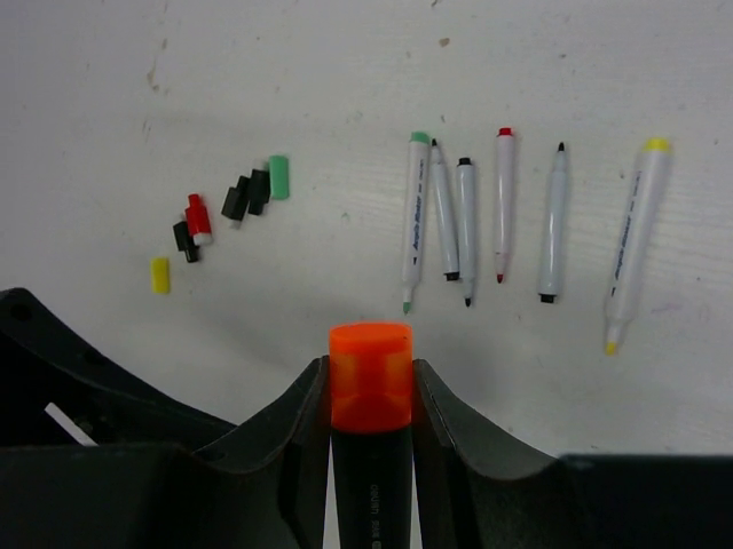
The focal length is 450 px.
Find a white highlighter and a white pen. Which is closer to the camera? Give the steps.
White highlighter: at (655, 159), depth ≈ 21.9 cm
White pen: at (551, 263), depth ≈ 24.7 cm
Compare the depths: 21.9 < 24.7
Closer to the camera: white highlighter
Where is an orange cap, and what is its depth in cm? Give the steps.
Pixel: (370, 360)
Endpoints: (371, 323), (371, 432)
Size in pixels = 432 - 323 = 109 px
Real size ≈ 3.3 cm
Distance from the camera = focal length · real size / size in pixels = 450 · 3.3 / 109 = 13.6 cm
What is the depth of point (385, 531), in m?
0.151
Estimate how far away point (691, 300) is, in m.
0.222
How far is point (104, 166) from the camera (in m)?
0.421
